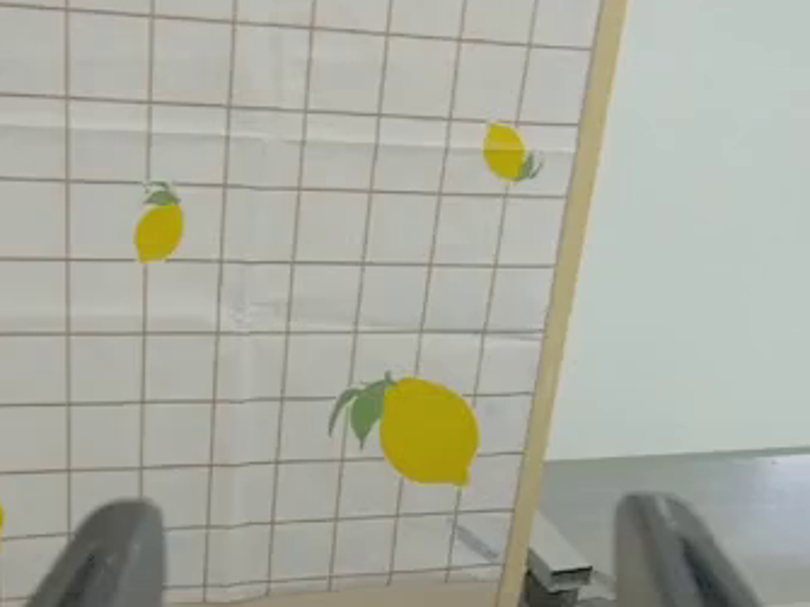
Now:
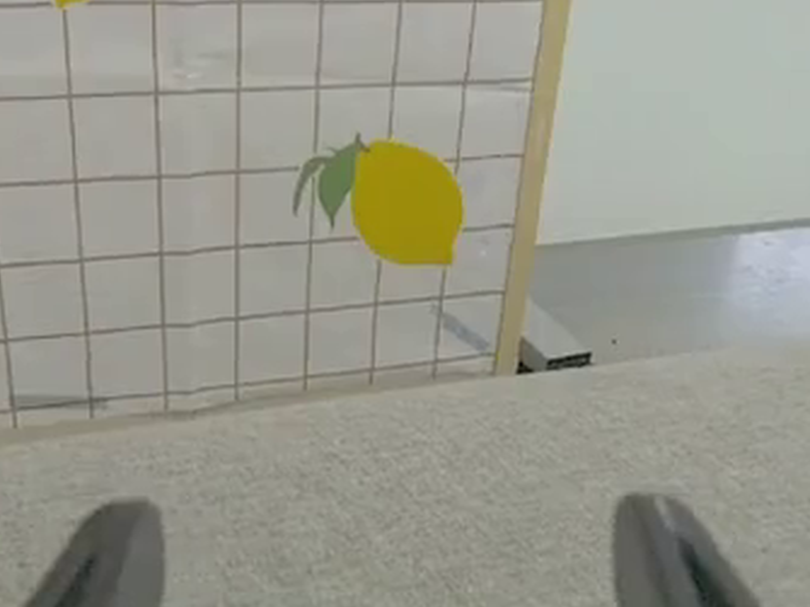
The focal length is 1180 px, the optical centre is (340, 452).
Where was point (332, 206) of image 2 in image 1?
[362, 431]
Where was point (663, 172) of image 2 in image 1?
[671, 402]
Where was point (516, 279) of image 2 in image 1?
[525, 498]
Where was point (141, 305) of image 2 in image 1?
[189, 509]
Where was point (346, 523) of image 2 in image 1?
out of view
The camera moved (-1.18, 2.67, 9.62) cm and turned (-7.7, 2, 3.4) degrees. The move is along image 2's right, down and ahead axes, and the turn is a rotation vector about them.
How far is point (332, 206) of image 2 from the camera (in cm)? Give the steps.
Same point in image 1: (362, 431)
Lens distortion: small
Without the rotation = (362, 431) rotated by (7.7, -2, -3.4) degrees = (315, 271)
Shift in y = 271 - 206 = 65 px
Pixels from centre = 271 - 452 = -181 px
Depth = (focal length · move down - pixels from centre · move ahead) / shift = (1180 · 2.67 - (-181) · 9.62) / 65 = (3150.6 - (-1741.22)) / 65 = 4891.82 / 65 = 75.3 cm
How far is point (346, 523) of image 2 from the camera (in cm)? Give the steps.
Same point in image 1: out of view, so can't triangulate
Depth ≈ 21.4 cm
